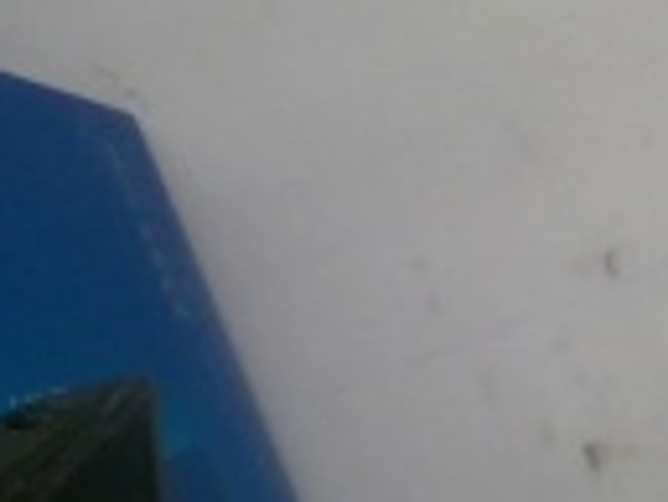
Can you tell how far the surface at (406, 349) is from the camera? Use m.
0.302 m
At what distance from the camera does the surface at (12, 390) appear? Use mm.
202 mm
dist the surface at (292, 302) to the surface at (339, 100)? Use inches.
2.2 in
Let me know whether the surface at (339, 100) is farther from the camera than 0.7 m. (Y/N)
N
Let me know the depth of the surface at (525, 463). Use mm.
294 mm
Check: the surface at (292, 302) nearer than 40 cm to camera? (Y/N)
Y
